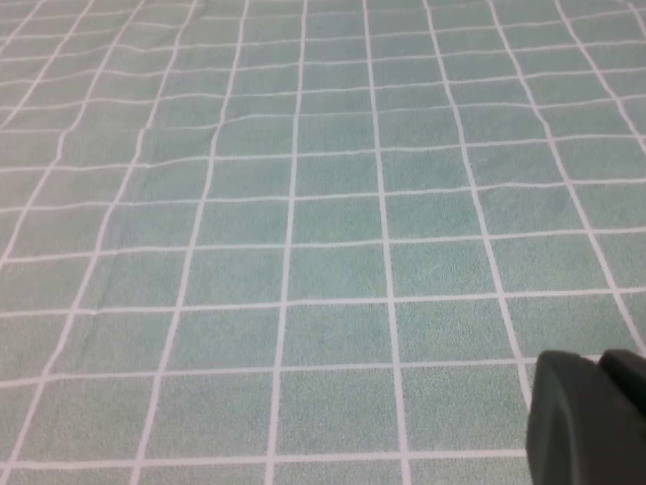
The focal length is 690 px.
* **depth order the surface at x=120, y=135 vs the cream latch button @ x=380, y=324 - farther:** No cream latch button in view.
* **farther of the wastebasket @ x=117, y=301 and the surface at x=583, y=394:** Not found.
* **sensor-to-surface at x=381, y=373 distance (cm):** 26.8
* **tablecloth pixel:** x=305, y=260
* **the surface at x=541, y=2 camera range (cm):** 52.6
